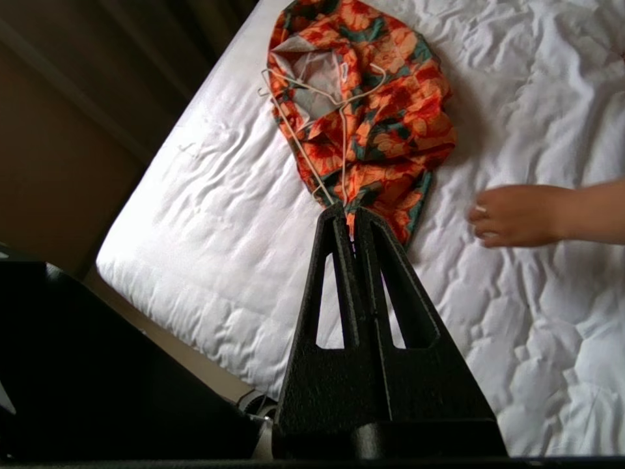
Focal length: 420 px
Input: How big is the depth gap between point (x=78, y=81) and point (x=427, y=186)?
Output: 734 millimetres
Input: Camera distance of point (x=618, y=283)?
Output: 556 millimetres
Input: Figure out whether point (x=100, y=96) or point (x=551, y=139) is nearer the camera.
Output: point (x=551, y=139)
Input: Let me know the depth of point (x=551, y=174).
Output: 648 millimetres
